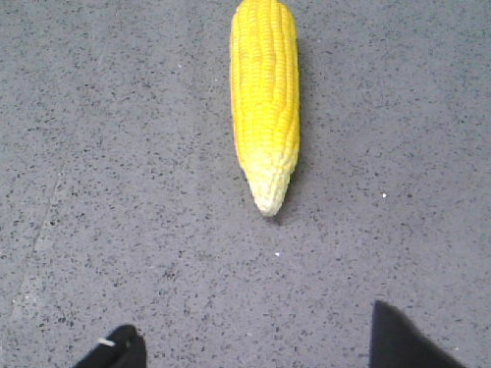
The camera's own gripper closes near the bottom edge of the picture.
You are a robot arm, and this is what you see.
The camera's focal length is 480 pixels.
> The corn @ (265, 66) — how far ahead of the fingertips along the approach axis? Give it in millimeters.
246 mm in the pointing direction.
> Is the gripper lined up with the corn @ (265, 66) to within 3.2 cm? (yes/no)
no
